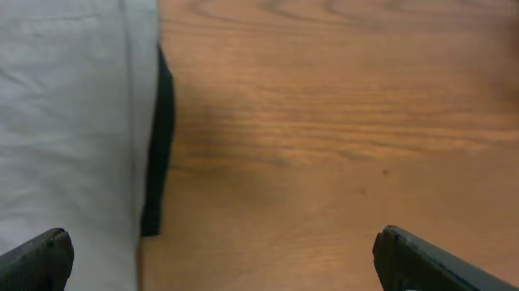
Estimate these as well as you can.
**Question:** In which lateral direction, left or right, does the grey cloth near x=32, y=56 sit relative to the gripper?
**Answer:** left

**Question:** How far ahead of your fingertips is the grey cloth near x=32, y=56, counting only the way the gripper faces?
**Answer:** 27 cm

